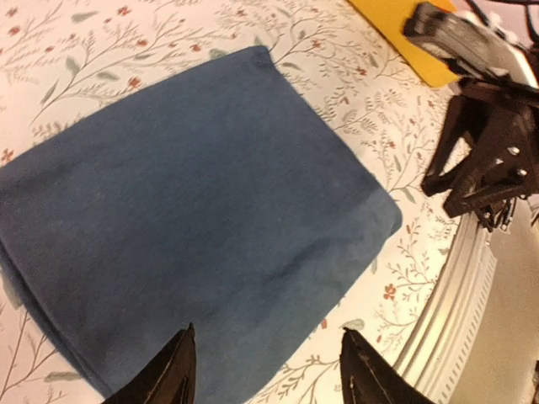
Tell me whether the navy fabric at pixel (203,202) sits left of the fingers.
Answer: Yep
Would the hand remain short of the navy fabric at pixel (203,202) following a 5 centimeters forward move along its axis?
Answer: Yep
